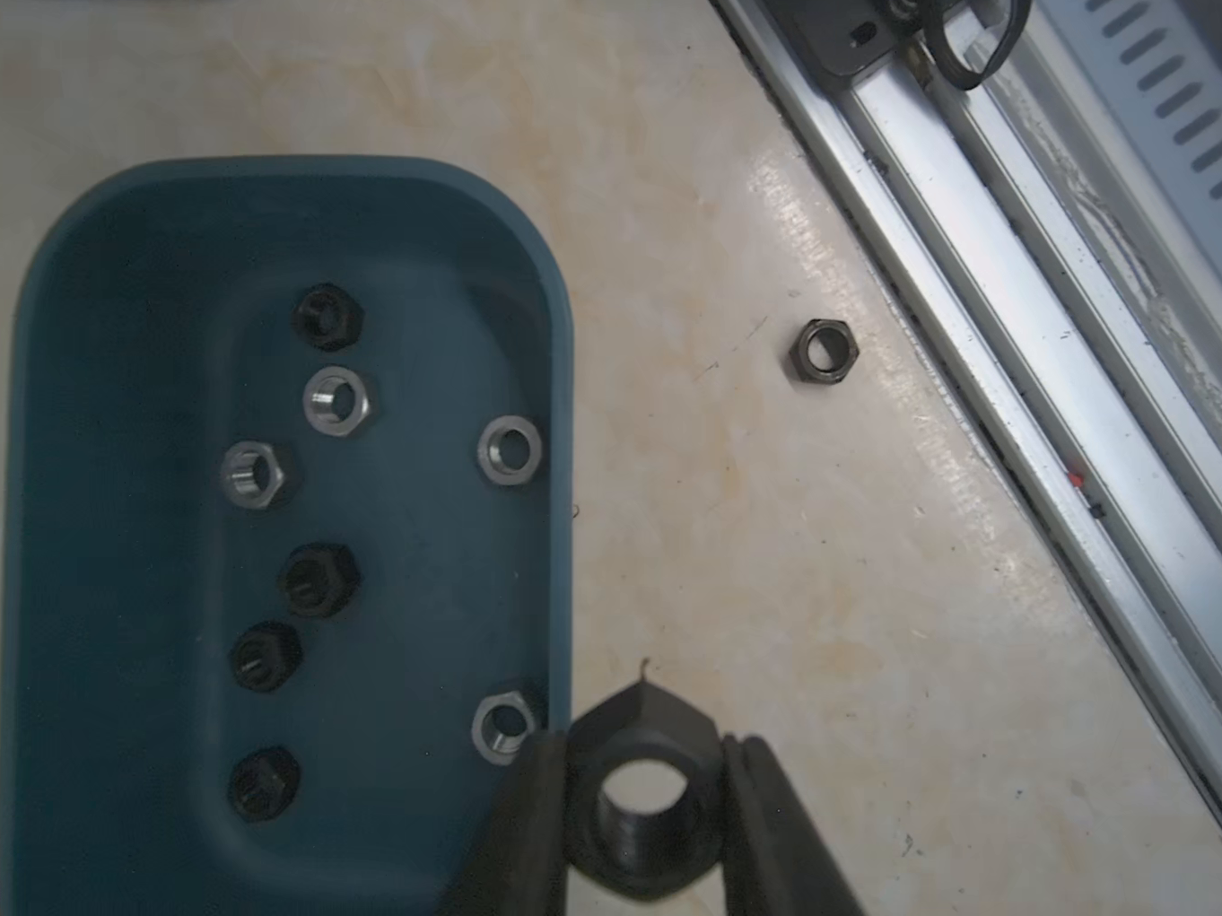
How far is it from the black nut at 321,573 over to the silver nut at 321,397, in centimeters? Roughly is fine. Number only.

6

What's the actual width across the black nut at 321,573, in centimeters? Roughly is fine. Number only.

3

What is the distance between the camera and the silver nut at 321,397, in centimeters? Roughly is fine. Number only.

22

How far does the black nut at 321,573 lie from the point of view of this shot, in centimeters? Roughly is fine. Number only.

22

